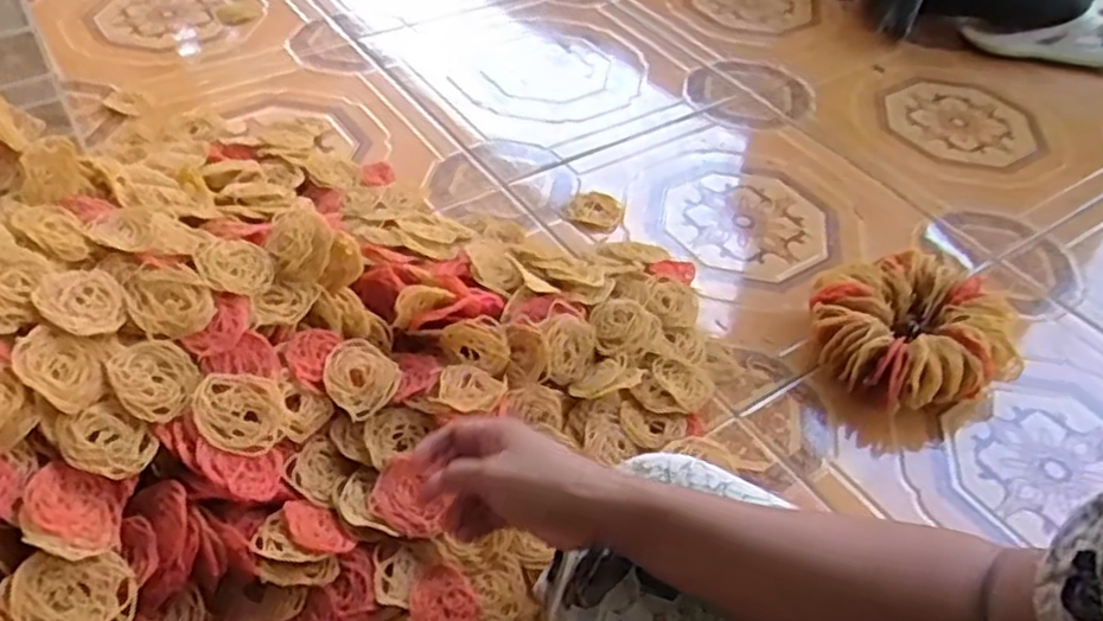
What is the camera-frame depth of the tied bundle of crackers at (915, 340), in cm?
81.4
